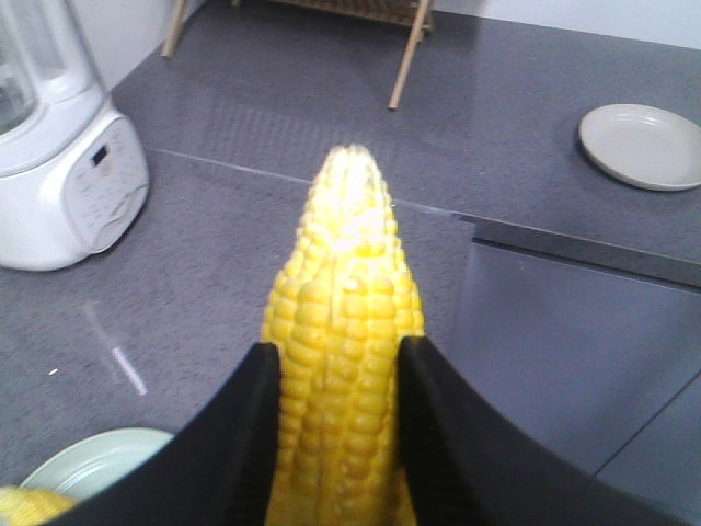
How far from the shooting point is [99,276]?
2.147ft

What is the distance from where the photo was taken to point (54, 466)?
0.476 m

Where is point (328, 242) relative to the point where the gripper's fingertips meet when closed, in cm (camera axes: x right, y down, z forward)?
(-0.3, -3.0, 0.0)

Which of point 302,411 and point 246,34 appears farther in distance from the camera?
point 246,34

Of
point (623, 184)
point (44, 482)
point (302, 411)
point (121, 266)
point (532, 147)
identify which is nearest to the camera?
point (302, 411)

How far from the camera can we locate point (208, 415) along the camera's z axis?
0.086m

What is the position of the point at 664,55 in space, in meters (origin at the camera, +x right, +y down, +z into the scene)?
(0.611, -0.349, 1.013)

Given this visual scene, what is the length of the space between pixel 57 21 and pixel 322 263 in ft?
1.867

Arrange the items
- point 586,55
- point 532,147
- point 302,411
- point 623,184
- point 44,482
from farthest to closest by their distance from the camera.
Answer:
point 586,55
point 532,147
point 623,184
point 44,482
point 302,411

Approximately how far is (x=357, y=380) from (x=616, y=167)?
809 mm

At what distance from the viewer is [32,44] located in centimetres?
56.3

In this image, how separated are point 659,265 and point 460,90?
0.426 metres

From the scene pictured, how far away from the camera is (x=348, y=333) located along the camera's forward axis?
110 millimetres

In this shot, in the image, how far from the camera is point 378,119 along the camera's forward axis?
0.874 m

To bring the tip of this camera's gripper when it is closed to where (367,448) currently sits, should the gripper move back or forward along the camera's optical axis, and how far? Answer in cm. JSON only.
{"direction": "back", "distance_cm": 3.7}

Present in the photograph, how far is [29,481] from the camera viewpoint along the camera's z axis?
1.523 feet

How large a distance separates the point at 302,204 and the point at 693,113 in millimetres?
674

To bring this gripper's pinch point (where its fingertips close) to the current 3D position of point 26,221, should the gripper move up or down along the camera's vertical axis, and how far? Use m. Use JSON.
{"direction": "up", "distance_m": 0.051}

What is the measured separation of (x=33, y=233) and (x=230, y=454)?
60.4cm

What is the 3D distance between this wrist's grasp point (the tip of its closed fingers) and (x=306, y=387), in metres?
0.028

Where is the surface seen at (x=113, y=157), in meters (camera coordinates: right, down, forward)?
(-0.263, -0.098, 0.631)

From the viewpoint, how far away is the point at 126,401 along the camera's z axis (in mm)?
546

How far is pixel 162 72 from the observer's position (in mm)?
974

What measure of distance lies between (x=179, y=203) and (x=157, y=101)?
26.4 cm

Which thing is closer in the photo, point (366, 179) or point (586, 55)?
point (366, 179)

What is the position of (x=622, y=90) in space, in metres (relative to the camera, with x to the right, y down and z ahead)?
(0.491, -0.261, 0.935)
